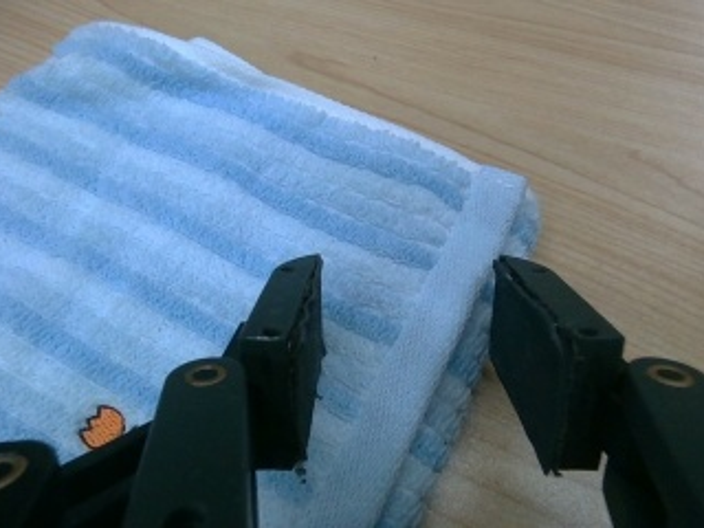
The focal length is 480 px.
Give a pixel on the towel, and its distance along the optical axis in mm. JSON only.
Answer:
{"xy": [177, 207], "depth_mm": 120}

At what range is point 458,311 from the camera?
0.101 meters

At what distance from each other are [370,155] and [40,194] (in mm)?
84

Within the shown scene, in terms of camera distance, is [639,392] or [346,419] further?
[346,419]

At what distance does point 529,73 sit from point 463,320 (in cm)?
10.3

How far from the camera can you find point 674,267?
0.123 m

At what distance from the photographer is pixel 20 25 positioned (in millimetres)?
182

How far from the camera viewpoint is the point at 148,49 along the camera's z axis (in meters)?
0.138

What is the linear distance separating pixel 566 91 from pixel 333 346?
0.386 feet

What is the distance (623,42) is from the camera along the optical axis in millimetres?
165

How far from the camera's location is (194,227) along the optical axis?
0.387ft

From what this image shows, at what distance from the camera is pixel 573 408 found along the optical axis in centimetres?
6.8

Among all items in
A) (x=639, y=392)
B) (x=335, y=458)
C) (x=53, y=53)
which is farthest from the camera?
(x=53, y=53)

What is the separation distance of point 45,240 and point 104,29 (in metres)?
0.069

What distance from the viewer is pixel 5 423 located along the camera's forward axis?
98 millimetres

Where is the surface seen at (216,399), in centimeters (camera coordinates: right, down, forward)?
(-1.7, 1.7, 6.1)

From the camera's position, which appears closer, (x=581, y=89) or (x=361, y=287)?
(x=361, y=287)

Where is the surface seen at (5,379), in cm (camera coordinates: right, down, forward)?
(-7.2, 2.4, 10.1)
